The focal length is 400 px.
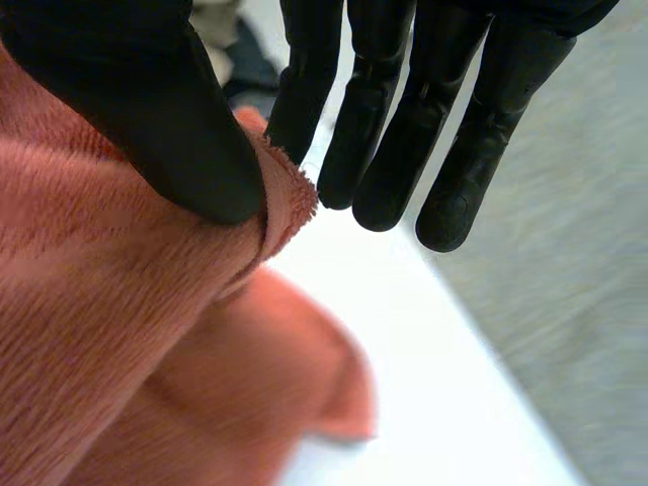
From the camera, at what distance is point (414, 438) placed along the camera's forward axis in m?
0.310

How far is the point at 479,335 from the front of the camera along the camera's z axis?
55.2 centimetres

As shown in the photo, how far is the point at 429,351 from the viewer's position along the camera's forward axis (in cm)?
44.4

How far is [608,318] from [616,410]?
0.099m

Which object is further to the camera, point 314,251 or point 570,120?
point 570,120

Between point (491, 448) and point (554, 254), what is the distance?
0.261 metres

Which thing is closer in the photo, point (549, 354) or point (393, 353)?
point (393, 353)

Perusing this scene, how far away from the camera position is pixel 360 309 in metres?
0.401

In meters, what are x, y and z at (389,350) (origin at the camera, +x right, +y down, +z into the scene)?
(0.066, 0.106, 0.381)

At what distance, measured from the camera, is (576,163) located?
0.520 m

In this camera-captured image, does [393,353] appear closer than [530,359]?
Yes

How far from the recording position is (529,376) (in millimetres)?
498

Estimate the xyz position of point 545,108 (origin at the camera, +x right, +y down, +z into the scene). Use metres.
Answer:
(0.321, -0.187, 0.565)

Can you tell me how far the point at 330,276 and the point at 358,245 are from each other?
0.132 m

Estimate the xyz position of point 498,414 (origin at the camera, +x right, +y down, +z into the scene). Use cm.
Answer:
(20.6, 20.3, 45.9)

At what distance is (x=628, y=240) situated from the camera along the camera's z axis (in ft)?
1.514

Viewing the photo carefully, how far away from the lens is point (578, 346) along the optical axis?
47.0 cm

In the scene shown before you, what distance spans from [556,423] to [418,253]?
29.3 centimetres

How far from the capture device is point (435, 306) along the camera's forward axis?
1.873 ft

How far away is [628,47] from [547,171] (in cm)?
18.1

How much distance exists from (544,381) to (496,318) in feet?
0.309
